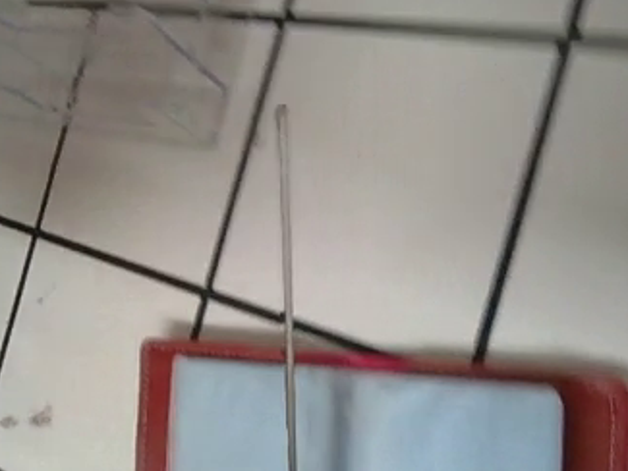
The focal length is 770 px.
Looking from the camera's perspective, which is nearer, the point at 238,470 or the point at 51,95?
the point at 238,470

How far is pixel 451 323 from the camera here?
220mm

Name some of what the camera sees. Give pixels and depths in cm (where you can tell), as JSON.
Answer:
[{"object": "clear plastic stand", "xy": [31, 2]}, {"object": "card holder", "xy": [435, 454], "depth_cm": 20.8}, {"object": "thin credit card", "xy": [285, 273]}]

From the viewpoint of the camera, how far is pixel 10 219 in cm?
33.2

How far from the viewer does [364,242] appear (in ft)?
0.783

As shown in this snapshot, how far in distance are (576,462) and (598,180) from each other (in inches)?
2.89

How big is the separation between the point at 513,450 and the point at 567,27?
4.60 inches

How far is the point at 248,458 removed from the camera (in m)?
0.239

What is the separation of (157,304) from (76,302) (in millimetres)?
44

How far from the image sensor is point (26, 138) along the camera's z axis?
1.099 ft

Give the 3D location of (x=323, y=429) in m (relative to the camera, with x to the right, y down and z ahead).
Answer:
(0.003, 0.059, 0.228)

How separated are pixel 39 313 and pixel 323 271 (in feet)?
0.448

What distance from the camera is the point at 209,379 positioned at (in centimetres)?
25.7

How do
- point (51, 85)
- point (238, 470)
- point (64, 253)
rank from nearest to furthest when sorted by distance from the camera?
1. point (238, 470)
2. point (64, 253)
3. point (51, 85)

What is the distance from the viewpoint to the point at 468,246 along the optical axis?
221 mm

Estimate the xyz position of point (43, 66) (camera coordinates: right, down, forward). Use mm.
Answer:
(-120, -75, 336)

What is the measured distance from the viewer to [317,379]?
234 millimetres

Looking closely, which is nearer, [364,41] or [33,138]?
[364,41]
